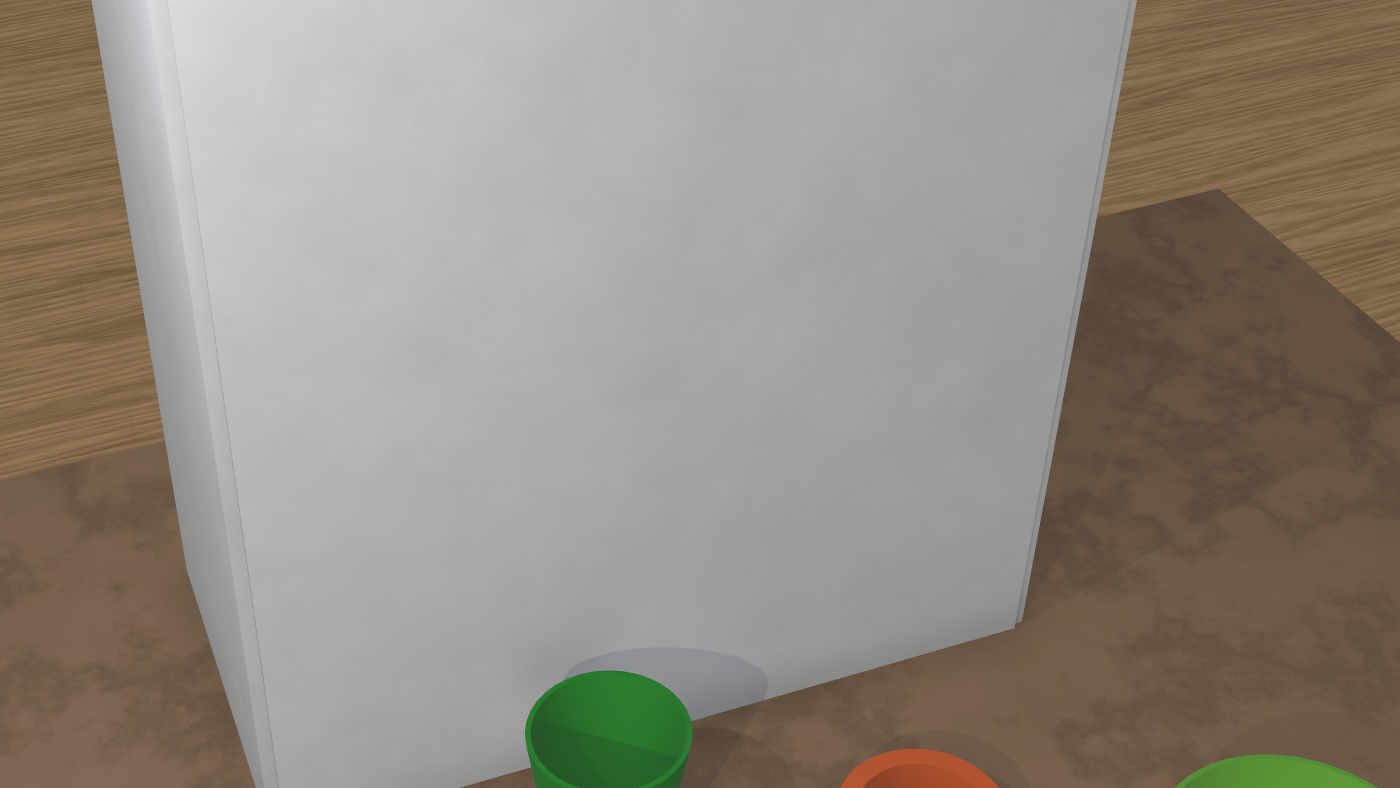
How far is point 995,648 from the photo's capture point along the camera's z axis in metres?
1.267

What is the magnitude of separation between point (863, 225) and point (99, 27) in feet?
1.324

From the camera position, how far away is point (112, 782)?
1158 millimetres

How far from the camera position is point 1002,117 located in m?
1.023

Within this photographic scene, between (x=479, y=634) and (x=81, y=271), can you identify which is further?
(x=81, y=271)

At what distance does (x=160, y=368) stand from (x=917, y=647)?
0.483 metres

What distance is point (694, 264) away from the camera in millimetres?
1001

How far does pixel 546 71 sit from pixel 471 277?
0.109 meters

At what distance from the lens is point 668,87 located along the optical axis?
932 mm

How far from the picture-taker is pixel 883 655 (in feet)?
4.086

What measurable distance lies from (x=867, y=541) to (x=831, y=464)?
73mm

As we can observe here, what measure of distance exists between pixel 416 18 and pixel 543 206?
120 mm

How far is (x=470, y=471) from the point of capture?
3.360ft

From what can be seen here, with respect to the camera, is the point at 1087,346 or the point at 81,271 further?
the point at 81,271

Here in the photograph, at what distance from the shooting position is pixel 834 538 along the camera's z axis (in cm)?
116.3

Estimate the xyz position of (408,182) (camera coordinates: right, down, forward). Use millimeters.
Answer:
(-130, -95, 908)

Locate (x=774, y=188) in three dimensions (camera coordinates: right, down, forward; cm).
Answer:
(3.6, -10.0, 99.2)

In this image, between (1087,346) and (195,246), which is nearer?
(195,246)

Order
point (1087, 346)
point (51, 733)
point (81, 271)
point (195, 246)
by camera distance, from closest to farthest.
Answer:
1. point (195, 246)
2. point (51, 733)
3. point (1087, 346)
4. point (81, 271)

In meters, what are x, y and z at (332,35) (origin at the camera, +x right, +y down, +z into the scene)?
(-0.154, -0.150, 0.850)

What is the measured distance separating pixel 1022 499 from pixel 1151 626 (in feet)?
0.488

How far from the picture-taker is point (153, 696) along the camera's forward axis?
1.211m

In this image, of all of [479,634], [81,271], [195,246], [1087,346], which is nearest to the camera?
[195,246]
